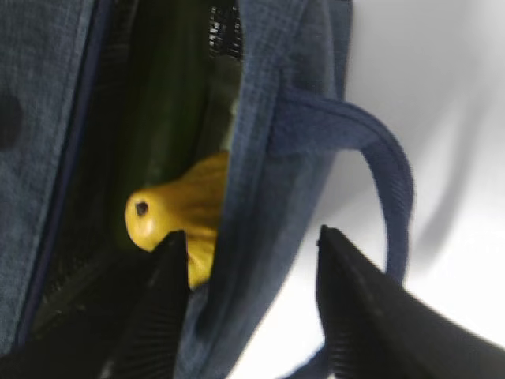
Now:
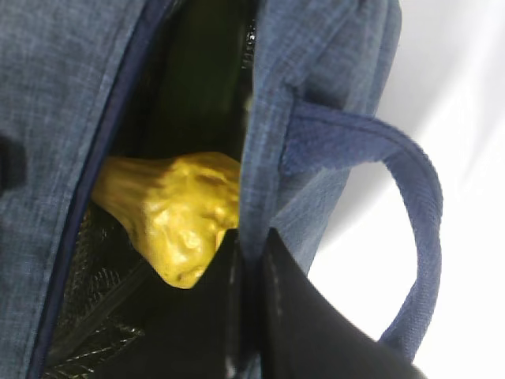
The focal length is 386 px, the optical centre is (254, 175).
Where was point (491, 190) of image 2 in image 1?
out of view
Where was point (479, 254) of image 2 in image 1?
out of view
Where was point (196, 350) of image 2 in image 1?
on the gripper
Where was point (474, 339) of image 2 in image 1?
out of view
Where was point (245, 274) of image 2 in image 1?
on the gripper
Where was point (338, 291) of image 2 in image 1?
out of view
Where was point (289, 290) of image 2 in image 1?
on the gripper
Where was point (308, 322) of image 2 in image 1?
on the gripper
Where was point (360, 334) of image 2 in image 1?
on the gripper
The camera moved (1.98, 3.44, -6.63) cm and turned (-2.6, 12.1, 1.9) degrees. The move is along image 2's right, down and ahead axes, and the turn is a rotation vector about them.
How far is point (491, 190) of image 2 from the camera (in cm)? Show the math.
In image 1: out of view, so can't triangulate
Estimated depth ~ 25.0 cm
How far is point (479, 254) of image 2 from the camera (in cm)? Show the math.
In image 1: out of view, so can't triangulate
Estimated depth ~ 25.6 cm
